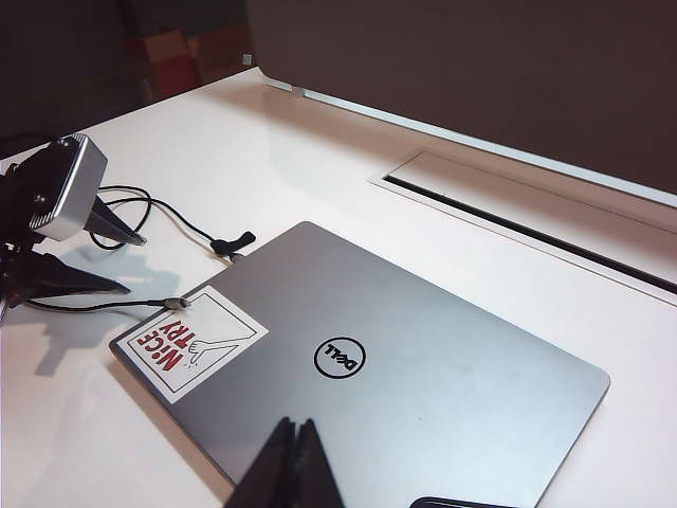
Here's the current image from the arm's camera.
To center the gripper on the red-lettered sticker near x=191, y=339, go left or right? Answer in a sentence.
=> Relative to the end effector, the red-lettered sticker near x=191, y=339 falls on the left.
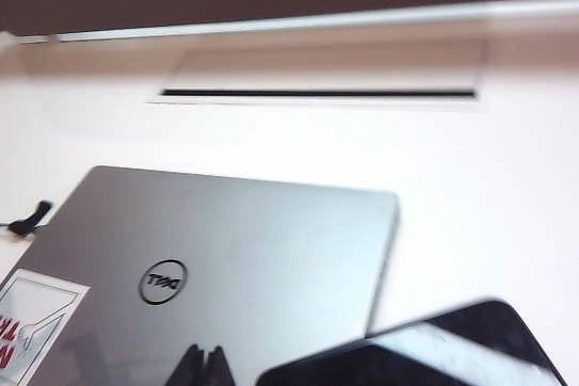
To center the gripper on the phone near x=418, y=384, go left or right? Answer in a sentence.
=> Relative to the end effector, the phone near x=418, y=384 falls on the right.
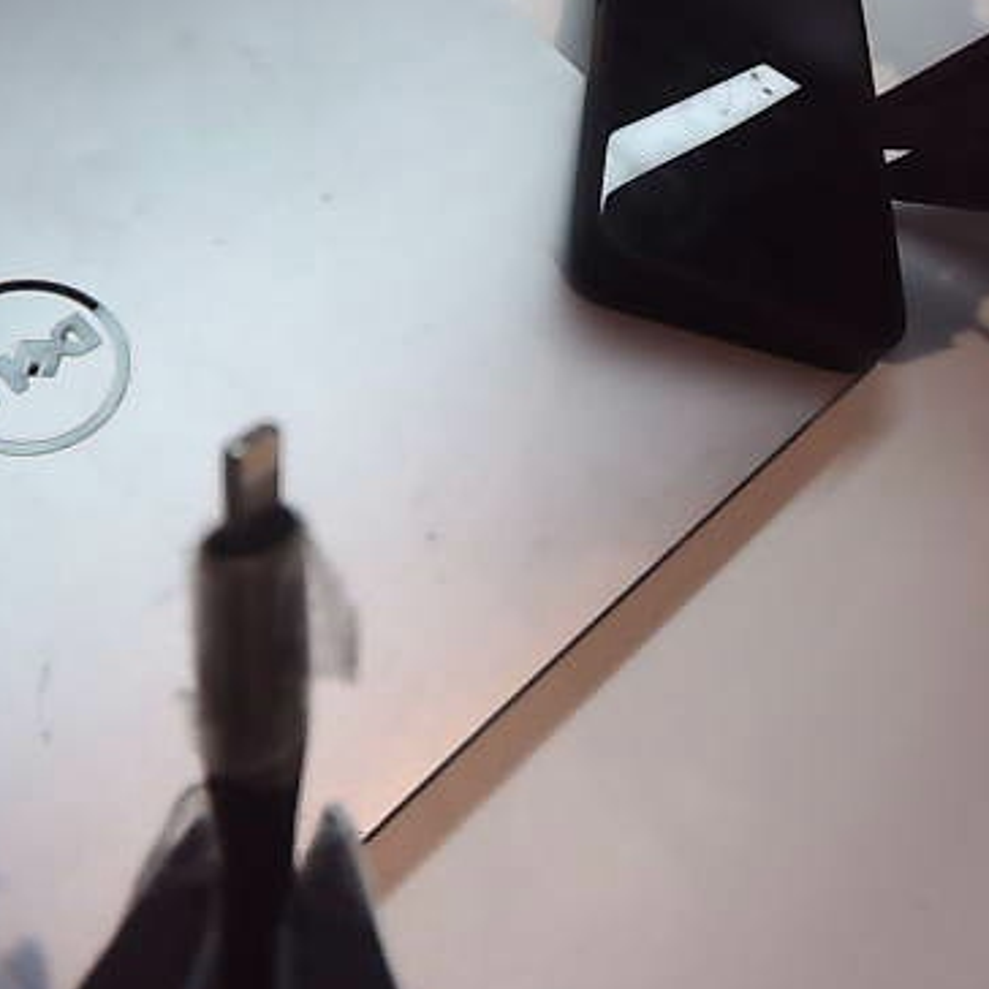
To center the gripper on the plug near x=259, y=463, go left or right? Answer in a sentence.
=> Relative to the end effector, the plug near x=259, y=463 falls on the left.
